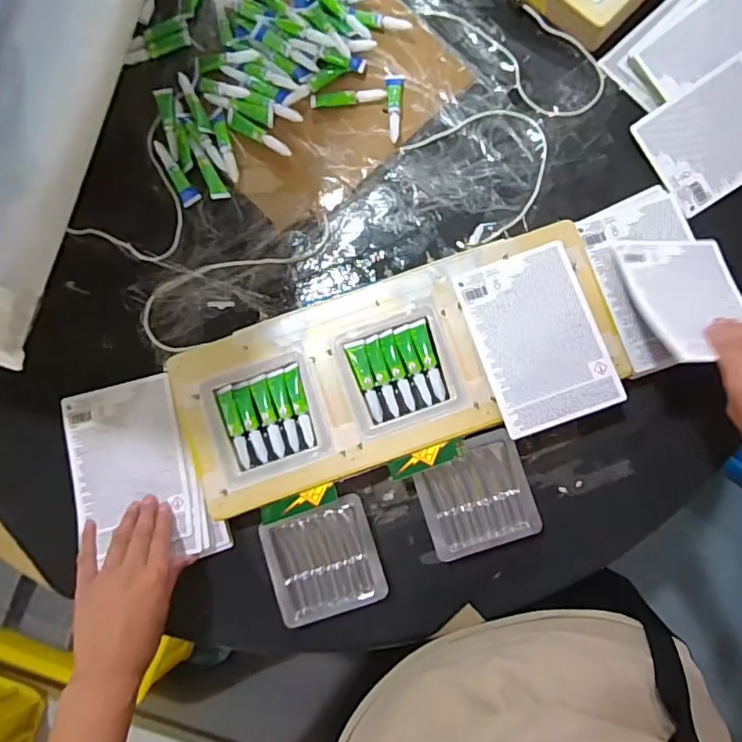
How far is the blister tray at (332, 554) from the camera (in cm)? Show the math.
Edge pixels: (270, 577), (375, 543)
True size ≈ 10.8 cm
Size in the image = sqrt((375 - 270)^2 + (577 - 543)^2) = 110 px
Focal length ≈ 540 px
Depth = focal length * true size / size in the image = 540 * 10.8 / 110 = 53.0 cm
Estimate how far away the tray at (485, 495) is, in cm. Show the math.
Edge pixels: (465, 442), (499, 546)
True size ≈ 10.6 cm
Size in the image = sqrt((499 - 465)^2 + (546 - 442)^2) = 109 px
Depth = focal length * true size / size in the image = 540 * 10.6 / 109 = 52.5 cm
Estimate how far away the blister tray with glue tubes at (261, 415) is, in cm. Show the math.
Edge pixels: (254, 364), (288, 469)
True size ≈ 10.7 cm
Size in the image = sqrt((288 - 254)^2 + (469 - 364)^2) = 110 px
Depth = focal length * true size / size in the image = 540 * 10.7 / 110 = 52.5 cm
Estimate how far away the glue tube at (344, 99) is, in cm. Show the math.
Edge pixels: (310, 102), (387, 95)
True size ≈ 8.4 cm
Size in the image = sqrt((387 - 310)^2 + (102 - 95)^2) = 77 px
Depth = focal length * true size / size in the image = 540 * 8.4 / 77 = 58.9 cm
